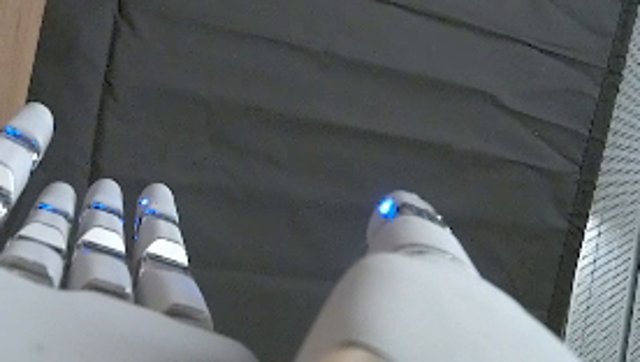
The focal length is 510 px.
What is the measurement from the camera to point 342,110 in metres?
0.745

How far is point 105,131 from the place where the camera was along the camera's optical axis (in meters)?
0.594

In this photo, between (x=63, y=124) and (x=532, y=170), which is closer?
(x=63, y=124)

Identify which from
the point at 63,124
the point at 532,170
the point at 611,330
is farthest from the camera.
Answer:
the point at 611,330

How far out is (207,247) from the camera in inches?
26.43

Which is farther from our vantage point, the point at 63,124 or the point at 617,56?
the point at 617,56

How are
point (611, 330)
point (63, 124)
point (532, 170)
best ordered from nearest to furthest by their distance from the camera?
point (63, 124), point (532, 170), point (611, 330)

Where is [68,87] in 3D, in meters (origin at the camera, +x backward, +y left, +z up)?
(-0.565, 0.302, 0.105)

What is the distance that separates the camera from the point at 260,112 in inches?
27.22

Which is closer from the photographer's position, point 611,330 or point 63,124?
point 63,124

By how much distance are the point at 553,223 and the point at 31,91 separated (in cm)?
80.0

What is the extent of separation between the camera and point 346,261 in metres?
0.771

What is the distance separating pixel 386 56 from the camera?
0.768 metres

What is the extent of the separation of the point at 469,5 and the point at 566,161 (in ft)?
0.923

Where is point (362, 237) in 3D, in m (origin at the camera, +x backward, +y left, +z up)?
(-0.778, -0.054, -0.075)

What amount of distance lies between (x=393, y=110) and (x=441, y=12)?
15.1 centimetres

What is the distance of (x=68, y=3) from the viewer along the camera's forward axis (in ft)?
1.833

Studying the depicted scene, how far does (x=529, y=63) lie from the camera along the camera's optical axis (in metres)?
0.868

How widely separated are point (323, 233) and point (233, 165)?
16.2cm

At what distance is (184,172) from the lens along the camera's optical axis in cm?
64.8

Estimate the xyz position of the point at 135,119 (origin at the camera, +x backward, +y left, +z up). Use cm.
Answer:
(-61.1, 23.3, 7.2)

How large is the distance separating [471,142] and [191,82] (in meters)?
0.437
